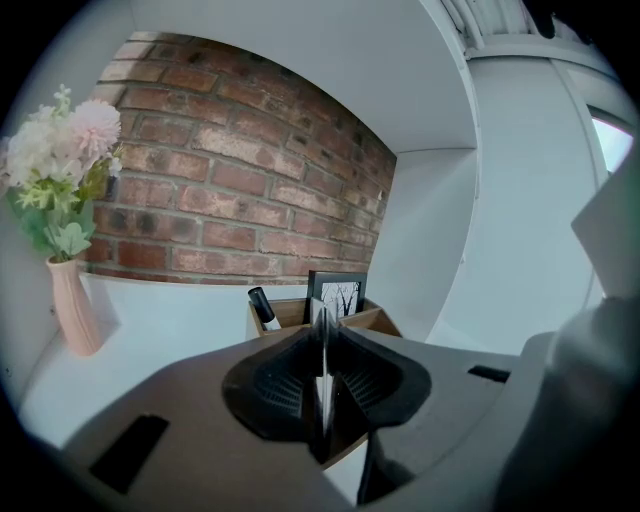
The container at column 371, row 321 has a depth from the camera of 224 millimetres.
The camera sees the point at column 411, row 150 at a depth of 351 millimetres.
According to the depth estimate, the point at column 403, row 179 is 375 millimetres from the camera.
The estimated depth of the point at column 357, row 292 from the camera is 252 millimetres.
